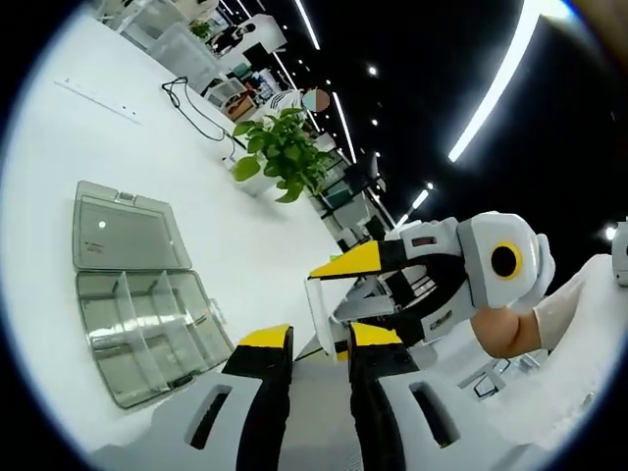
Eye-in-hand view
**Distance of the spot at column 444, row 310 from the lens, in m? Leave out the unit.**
0.131

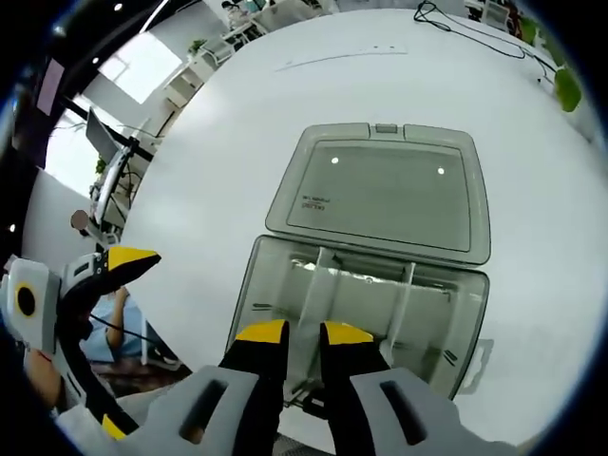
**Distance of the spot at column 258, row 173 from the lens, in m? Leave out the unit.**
0.238

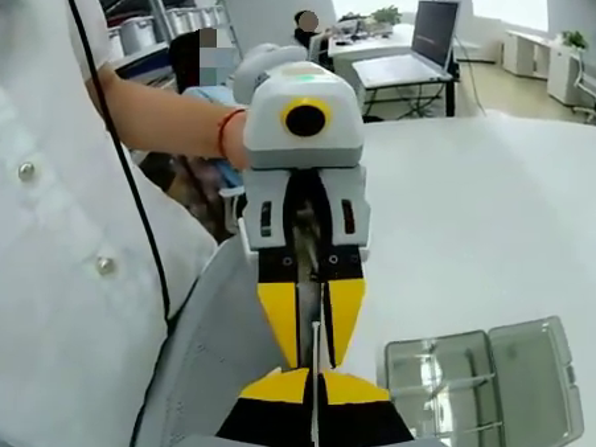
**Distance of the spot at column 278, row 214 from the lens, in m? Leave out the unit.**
0.172

